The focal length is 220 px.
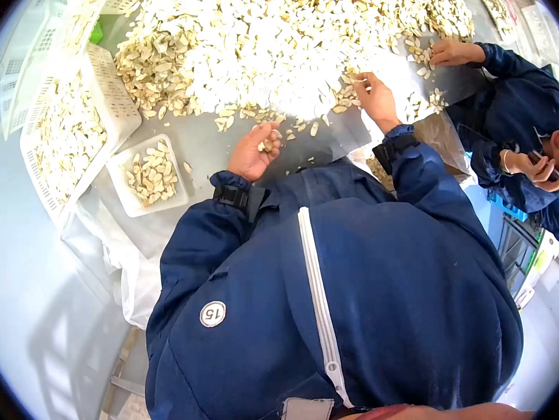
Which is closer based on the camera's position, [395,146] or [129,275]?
[395,146]

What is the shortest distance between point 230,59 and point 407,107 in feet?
1.48

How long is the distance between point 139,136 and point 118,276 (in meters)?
0.64

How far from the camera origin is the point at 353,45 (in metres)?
0.38

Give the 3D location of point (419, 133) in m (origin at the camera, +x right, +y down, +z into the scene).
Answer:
(0.644, -0.347, 0.791)

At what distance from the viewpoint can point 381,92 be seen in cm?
35.1

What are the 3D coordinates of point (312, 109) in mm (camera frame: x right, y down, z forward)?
(79, -237, 468)

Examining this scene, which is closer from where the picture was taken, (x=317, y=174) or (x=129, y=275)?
(x=317, y=174)

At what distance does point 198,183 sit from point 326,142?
35.5 cm

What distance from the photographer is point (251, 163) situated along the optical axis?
408mm

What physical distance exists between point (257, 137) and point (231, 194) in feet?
0.40

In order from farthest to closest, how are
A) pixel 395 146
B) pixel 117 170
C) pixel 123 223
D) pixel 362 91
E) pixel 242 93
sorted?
1. pixel 123 223
2. pixel 117 170
3. pixel 242 93
4. pixel 362 91
5. pixel 395 146

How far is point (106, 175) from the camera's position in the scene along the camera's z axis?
1.678 feet

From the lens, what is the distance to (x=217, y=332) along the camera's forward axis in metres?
0.17

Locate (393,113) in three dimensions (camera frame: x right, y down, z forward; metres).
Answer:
(0.222, -0.187, 0.347)

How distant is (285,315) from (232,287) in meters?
0.07

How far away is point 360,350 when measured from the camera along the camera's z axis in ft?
0.41

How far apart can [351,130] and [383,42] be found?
0.858ft

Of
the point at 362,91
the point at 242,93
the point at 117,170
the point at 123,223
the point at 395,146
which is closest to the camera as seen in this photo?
the point at 395,146

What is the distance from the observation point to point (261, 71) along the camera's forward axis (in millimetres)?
416

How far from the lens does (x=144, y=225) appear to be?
1.953 feet

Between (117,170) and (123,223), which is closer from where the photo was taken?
(117,170)

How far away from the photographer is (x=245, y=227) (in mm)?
394
